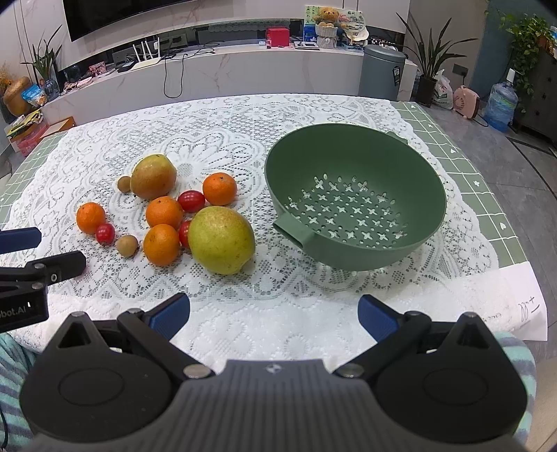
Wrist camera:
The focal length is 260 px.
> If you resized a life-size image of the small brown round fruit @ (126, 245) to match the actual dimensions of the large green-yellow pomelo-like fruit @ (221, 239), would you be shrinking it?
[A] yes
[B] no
[B] no
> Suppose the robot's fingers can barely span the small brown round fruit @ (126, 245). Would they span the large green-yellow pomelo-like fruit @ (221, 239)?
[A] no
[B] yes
[A] no
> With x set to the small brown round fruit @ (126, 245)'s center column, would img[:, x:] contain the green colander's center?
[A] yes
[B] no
[A] yes
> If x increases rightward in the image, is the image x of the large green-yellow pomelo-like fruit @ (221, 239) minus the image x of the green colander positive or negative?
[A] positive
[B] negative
[B] negative
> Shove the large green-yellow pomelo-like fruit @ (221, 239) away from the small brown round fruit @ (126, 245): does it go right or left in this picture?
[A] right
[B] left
[A] right
